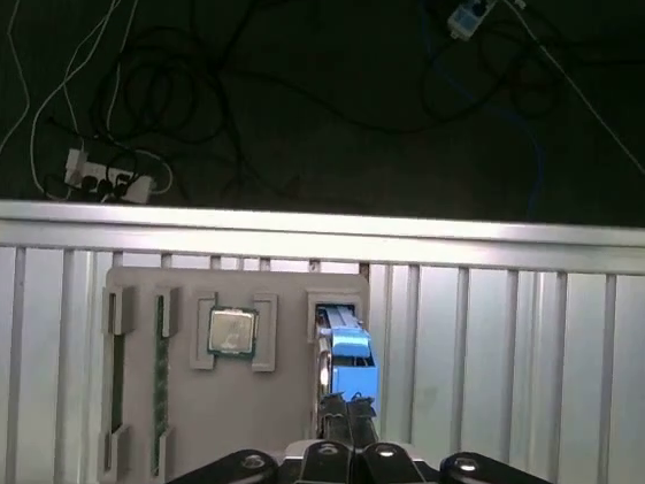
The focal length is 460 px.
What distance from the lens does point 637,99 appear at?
3.956 feet

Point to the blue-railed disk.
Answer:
(344, 346)

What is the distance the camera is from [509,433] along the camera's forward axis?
0.37 m

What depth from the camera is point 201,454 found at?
0.35 meters

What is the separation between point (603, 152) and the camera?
3.956 ft

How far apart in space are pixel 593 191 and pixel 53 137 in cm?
143.7

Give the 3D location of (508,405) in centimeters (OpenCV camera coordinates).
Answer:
(14.9, 13.1, 36.7)

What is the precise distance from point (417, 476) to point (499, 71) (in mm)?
1273

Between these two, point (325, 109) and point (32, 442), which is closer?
point (32, 442)

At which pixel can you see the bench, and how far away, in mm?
(536,362), 368 mm

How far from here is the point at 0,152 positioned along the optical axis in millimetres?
1182

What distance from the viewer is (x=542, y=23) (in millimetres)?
1190

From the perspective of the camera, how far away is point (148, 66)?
118.0 cm

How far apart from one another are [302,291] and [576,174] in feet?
3.64

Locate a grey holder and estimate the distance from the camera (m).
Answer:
(283, 409), 0.354 m

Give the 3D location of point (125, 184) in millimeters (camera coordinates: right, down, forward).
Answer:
(-513, -150, 1166)

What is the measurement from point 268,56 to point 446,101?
0.48 m

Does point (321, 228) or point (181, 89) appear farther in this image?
point (181, 89)

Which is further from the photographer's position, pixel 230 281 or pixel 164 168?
pixel 164 168

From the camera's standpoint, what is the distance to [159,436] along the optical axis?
33.7 centimetres
